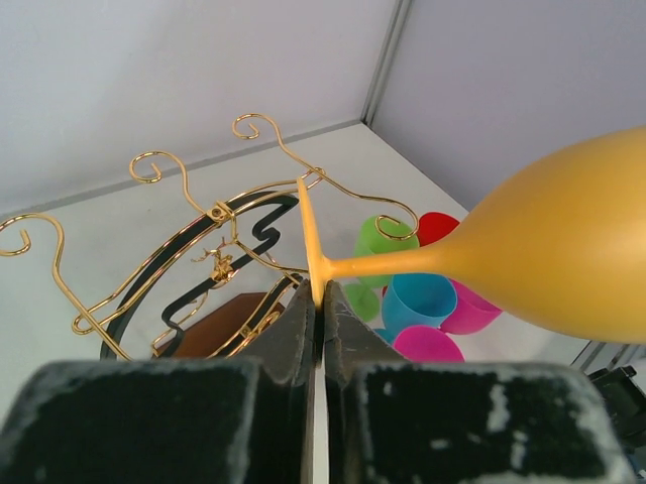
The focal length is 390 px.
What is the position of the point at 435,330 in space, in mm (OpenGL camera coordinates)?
(125, -100, -446)

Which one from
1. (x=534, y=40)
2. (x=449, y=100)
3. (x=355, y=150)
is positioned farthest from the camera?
(x=355, y=150)

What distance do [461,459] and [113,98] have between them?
73.1cm

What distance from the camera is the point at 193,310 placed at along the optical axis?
583 millimetres

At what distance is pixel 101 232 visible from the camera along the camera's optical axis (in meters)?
0.643

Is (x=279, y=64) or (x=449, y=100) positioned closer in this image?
(x=279, y=64)

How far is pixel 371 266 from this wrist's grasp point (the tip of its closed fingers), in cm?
2.3

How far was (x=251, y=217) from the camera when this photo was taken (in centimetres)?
73.3

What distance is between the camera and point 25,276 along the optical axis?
0.565 meters

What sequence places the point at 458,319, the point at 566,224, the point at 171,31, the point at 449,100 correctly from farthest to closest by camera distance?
the point at 449,100 > the point at 171,31 > the point at 458,319 > the point at 566,224

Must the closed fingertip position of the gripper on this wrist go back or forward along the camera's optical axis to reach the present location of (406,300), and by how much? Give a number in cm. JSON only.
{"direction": "forward", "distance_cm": 38.0}

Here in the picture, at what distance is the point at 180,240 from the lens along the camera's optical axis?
1.019 ft

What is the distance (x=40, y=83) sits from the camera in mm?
546

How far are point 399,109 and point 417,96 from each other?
0.067 metres

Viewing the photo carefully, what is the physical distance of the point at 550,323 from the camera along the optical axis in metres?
0.157

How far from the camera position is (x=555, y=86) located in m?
0.706

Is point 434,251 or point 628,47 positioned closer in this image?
point 434,251

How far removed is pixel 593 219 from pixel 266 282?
0.549 metres

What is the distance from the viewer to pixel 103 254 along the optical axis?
0.616 meters

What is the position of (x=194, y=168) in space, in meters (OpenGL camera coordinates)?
(-0.265, 0.149, -0.790)

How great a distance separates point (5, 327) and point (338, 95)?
0.787 meters

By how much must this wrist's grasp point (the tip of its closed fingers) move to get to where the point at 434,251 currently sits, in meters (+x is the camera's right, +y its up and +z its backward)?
(0.046, 0.015, -0.009)

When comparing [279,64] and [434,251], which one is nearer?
[434,251]

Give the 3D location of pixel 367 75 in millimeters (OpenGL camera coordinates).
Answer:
(103, 413, -964)

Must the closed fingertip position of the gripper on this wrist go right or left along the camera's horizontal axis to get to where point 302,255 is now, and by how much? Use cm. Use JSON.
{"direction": "left", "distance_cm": 4.0}

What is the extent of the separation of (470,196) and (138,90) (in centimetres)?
72.3
